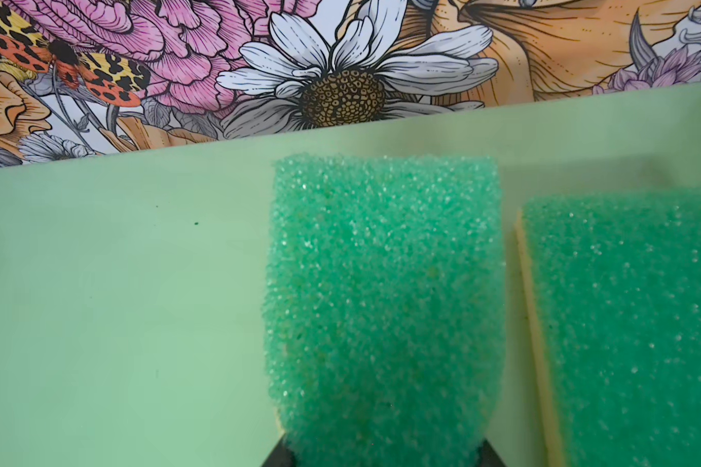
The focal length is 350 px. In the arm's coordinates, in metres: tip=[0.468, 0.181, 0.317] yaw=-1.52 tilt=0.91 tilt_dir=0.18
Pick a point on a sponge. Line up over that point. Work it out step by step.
Sponge: at (690, 451)
Going straight down, the gripper lands at: (391, 443)
Offset right in the image ≈ 0.083 m
Offset up in the image ≈ 0.000 m
Image right, in the arm's axes = (cos(yaw), sin(yaw)) = (cos(-1.52), sin(-1.52)) = (0.051, -0.999)
Image up, in the arm's axes = (-sin(yaw), cos(yaw)) = (0.999, 0.051)
Move = offset right × image right + offset up × image up = 0.083 × (0.051, -0.999) + 0.000 × (0.999, 0.051) = (0.004, -0.083) m
Goal = tip + move = (0.468, 0.181) + (0.004, -0.083) = (0.472, 0.098) m
Distance to move = √(0.004² + (-0.083)²) = 0.083 m
Lined up before the move (within 0.02 m)? 0.083 ≥ 0.02, so no
